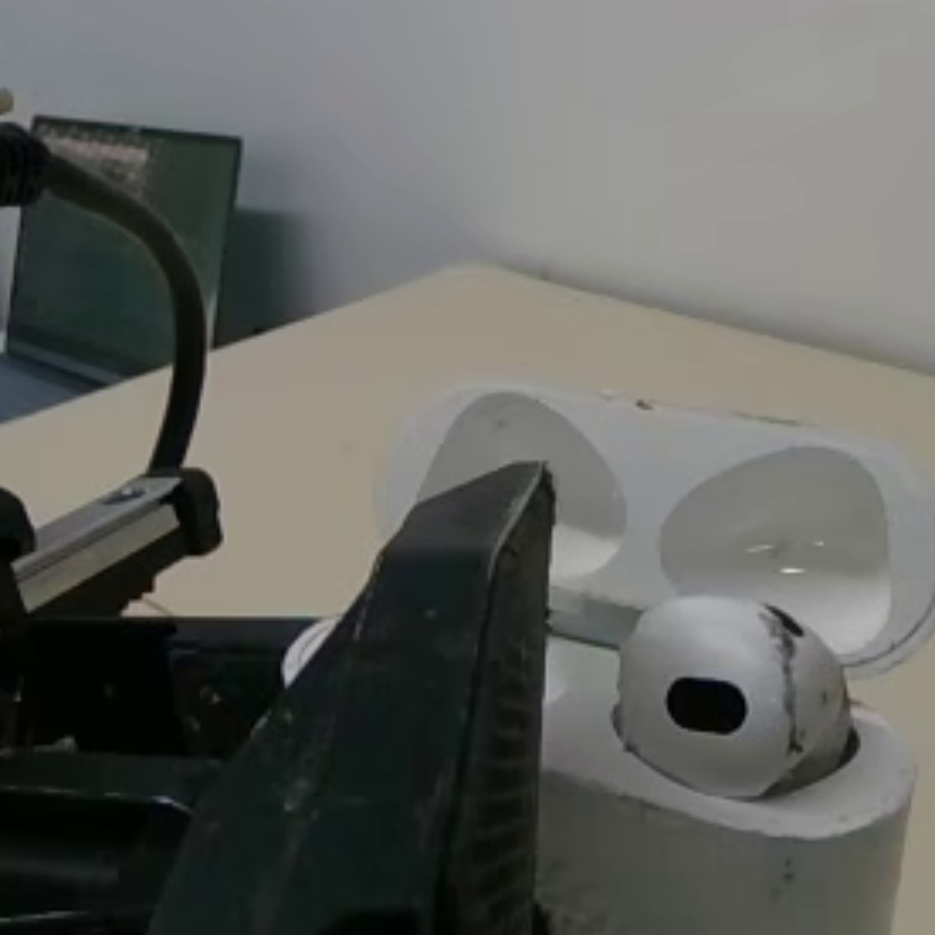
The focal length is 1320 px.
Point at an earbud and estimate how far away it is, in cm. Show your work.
Location: (733, 699)
Opposite edges: (621, 697), (845, 697)
Size in pixels = 845 - 621 = 224 px
Actual size ≈ 1.7 cm
Distance = focal length × actual size / size in pixels = 1320 × 1.7 / 224 = 10.0 cm
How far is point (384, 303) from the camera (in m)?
0.86
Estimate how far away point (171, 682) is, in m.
0.14
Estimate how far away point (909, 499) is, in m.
0.10
